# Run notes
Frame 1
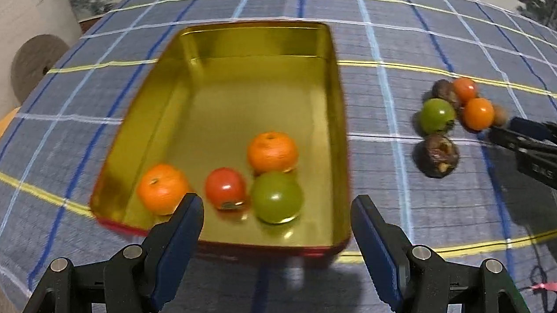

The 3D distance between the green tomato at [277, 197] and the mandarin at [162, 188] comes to 8.3 cm.
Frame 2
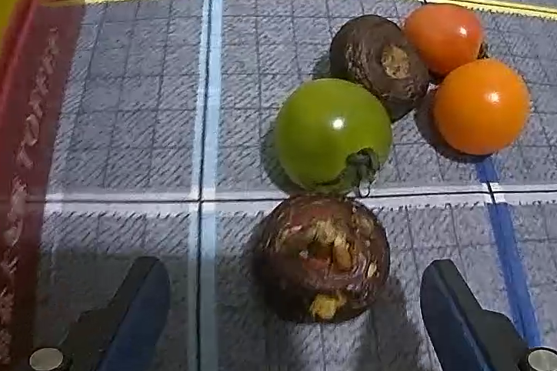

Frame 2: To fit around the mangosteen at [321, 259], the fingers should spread 4.0 cm.
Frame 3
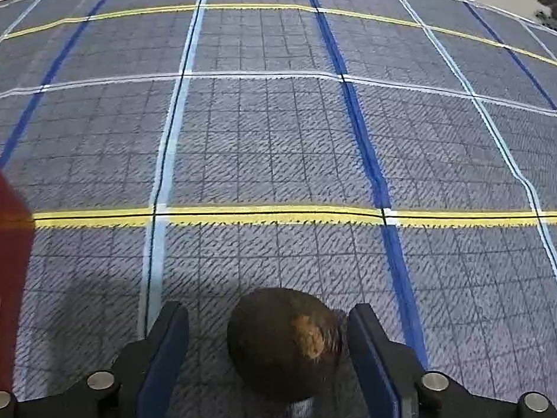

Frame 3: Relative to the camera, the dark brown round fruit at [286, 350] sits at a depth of 10.4 cm.
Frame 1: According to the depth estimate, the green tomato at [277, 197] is 17.3 cm from the camera.
